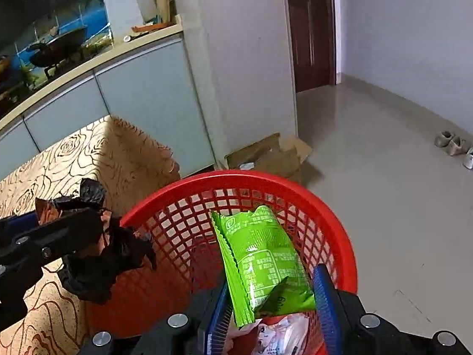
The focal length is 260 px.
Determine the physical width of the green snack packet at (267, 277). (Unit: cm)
Around 3.1 centimetres across.
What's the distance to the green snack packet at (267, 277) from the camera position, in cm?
Somewhere near 9.8 centimetres.
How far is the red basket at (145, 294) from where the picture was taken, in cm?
The red basket at (145, 294) sits about 22.4 centimetres away.
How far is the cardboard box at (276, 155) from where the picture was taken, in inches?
Roughly 38.2 inches.
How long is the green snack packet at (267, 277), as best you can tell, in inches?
I'd put the green snack packet at (267, 277) at 1.8 inches.
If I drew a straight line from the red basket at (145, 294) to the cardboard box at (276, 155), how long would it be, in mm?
I get 809 millimetres.
